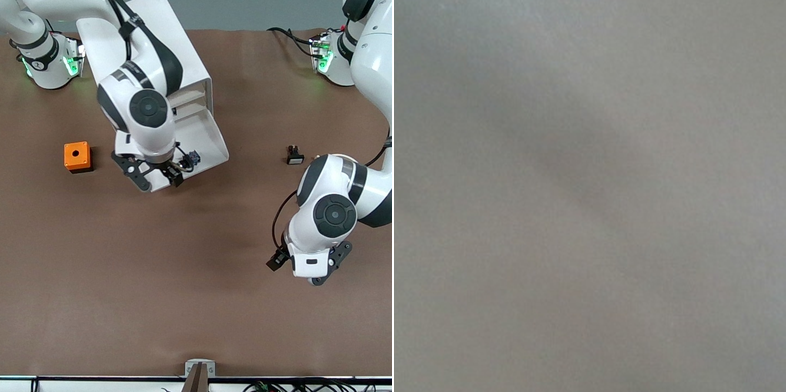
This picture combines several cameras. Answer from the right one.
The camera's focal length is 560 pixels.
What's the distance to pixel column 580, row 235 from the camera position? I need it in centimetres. 28.7 cm
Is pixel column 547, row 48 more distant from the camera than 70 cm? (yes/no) No
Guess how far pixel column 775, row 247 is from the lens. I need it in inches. 10.9 in
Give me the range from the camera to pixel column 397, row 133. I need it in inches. 11.5 in
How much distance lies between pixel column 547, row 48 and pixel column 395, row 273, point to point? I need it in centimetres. 14.3 cm
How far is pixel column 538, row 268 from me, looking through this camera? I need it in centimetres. 29.2 cm
